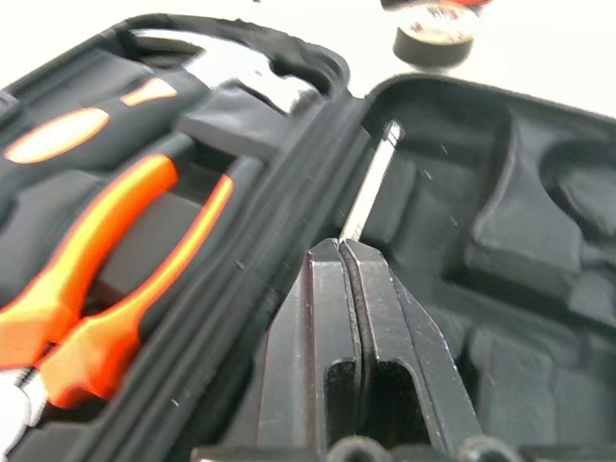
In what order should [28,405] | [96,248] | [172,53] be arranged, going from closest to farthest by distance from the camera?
[28,405] → [96,248] → [172,53]

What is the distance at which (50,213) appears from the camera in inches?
5.26

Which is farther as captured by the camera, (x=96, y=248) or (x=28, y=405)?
(x=96, y=248)

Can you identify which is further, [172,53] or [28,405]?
[172,53]

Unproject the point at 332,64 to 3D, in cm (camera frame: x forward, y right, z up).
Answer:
(17.8, 1.1, 7.9)

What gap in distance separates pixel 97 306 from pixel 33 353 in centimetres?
2.2

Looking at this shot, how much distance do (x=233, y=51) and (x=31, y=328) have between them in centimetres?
14.6

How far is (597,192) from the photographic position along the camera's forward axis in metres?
0.147

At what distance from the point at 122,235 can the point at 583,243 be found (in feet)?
0.543

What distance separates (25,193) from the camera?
0.454ft

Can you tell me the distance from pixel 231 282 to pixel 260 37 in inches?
5.26

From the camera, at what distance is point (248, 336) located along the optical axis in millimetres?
113

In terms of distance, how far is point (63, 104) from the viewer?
6.52 inches

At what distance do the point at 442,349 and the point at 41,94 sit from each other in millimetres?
194

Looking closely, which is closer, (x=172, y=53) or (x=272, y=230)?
(x=272, y=230)

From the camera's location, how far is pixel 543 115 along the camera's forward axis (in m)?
0.156

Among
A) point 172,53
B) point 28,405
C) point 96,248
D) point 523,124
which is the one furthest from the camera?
point 172,53

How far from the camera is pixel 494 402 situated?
103 millimetres

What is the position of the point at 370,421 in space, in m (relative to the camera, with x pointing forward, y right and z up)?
(0.061, 0.010, -0.031)

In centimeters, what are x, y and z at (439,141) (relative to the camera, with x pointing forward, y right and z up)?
(16.9, 5.8, 4.0)

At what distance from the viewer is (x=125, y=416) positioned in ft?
0.321

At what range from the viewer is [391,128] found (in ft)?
0.561
